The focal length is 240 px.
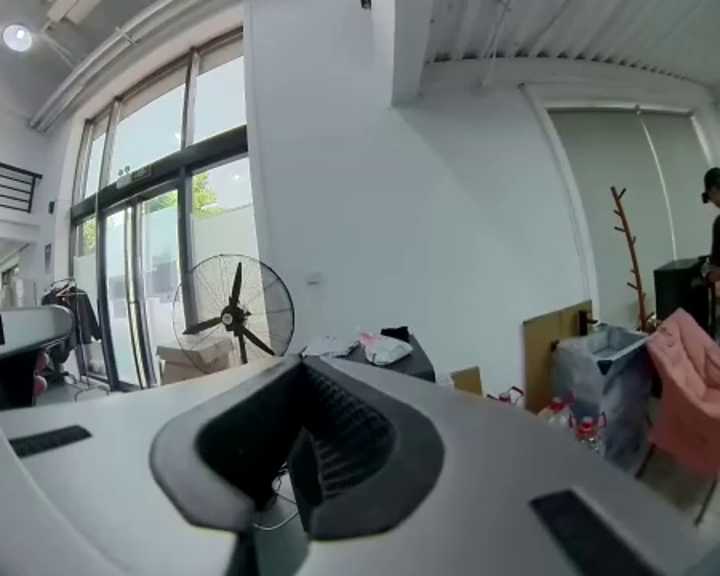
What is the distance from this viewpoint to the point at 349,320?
1.806 m

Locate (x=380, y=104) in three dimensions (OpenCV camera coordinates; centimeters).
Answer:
(23.0, -145.6, 164.1)

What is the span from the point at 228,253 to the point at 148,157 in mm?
2077

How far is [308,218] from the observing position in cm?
174.5

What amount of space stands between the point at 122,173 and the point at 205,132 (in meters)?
1.482

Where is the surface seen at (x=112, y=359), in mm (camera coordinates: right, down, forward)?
(-3404, 1227, 2351)

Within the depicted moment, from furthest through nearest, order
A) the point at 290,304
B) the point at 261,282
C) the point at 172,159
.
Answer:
the point at 172,159, the point at 261,282, the point at 290,304

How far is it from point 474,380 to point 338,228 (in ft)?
4.832

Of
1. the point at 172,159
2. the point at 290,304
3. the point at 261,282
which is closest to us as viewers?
the point at 290,304

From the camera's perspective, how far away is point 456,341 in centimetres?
179.8

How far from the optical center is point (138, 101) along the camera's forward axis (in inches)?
82.57

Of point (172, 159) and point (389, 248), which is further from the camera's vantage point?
point (172, 159)

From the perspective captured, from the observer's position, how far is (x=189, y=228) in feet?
7.017

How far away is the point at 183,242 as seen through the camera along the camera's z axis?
2128mm

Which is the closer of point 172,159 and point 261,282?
point 261,282

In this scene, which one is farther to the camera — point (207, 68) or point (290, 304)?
point (207, 68)

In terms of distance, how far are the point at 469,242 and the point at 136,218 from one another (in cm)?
369.3

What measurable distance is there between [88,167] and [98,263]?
6.940ft

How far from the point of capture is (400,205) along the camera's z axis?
1718 mm

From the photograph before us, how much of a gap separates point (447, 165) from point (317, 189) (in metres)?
1.008

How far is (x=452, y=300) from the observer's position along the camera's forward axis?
177.2cm

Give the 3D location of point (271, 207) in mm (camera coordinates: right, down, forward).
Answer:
(-694, -638, 1748)

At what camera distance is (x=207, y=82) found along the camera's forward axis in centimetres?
203.1
